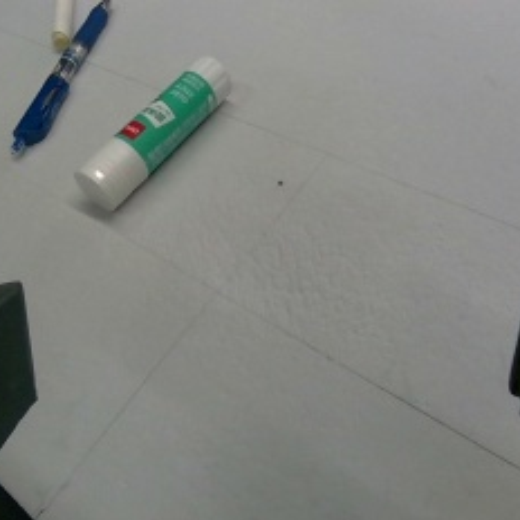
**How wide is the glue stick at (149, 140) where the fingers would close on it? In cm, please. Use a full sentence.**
The glue stick at (149, 140) has a width of 2.2 centimeters.

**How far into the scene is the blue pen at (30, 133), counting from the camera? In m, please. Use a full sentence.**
The blue pen at (30, 133) has a depth from the camera of 0.275 meters.

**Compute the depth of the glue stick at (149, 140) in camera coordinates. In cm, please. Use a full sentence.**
In this image, the depth of the glue stick at (149, 140) is roughly 23.5 centimeters.

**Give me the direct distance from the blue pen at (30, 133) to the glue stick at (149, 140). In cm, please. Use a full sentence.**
In the real scene, the blue pen at (30, 133) and the glue stick at (149, 140) are separated by 8.5 centimeters, point to point.

